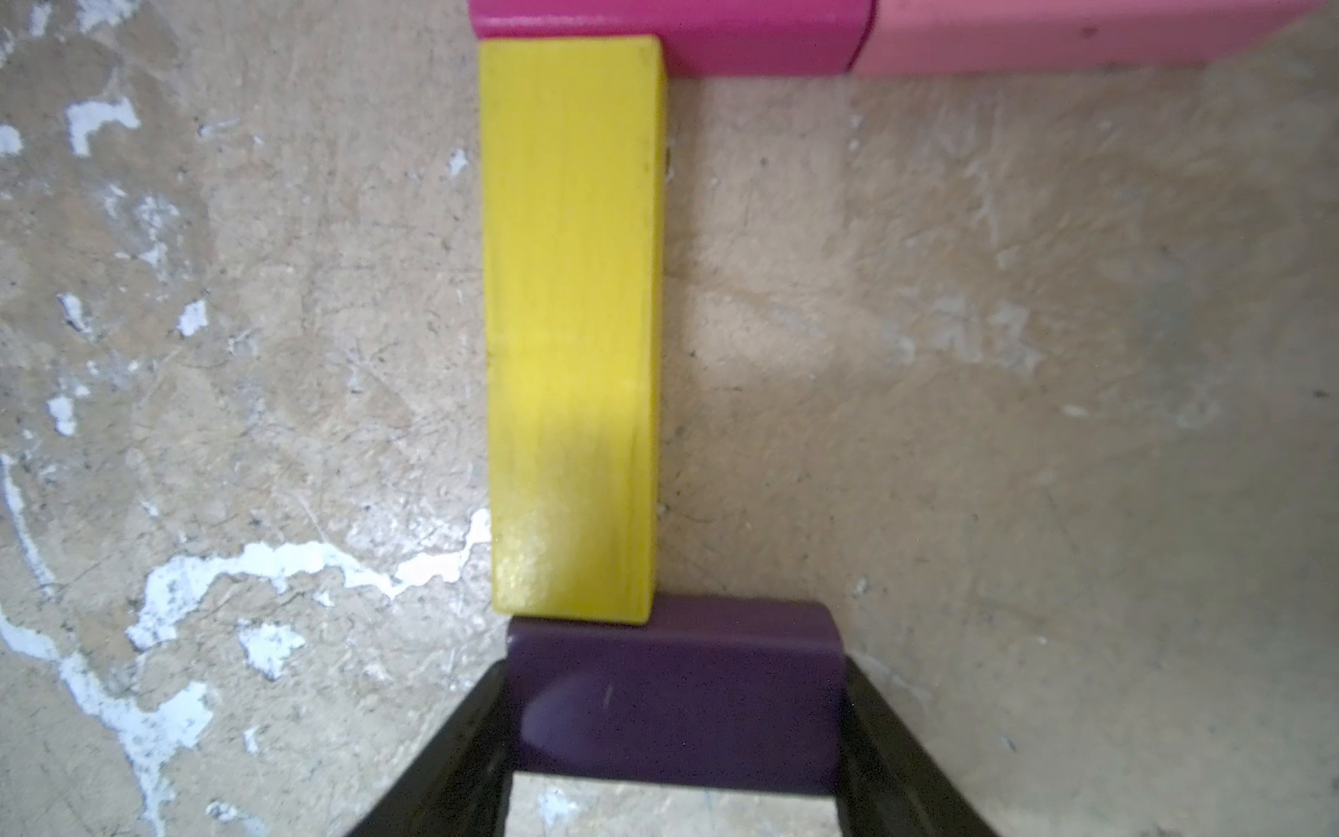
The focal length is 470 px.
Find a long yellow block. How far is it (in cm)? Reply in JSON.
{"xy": [569, 94], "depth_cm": 7.3}
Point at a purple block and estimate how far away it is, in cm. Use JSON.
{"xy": [699, 699], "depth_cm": 8.2}
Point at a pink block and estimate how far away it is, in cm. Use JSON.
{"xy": [718, 36], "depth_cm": 7.2}
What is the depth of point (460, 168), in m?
0.090
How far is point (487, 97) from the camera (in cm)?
7.4
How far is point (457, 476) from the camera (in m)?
0.098
